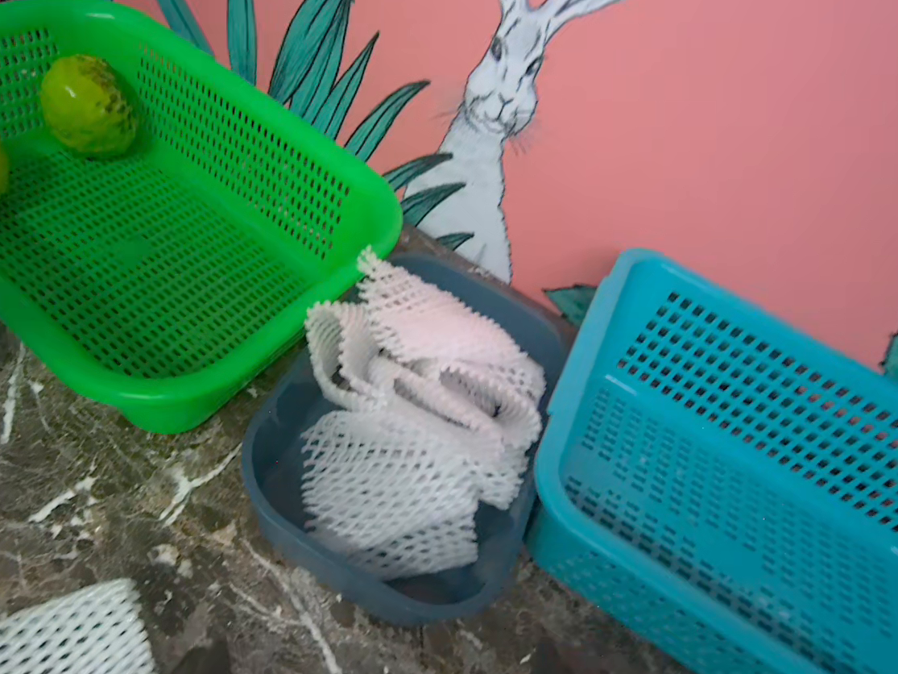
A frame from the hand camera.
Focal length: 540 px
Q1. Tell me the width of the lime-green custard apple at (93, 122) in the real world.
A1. 6.7 cm

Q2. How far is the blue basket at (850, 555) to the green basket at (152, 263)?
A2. 60.5 cm

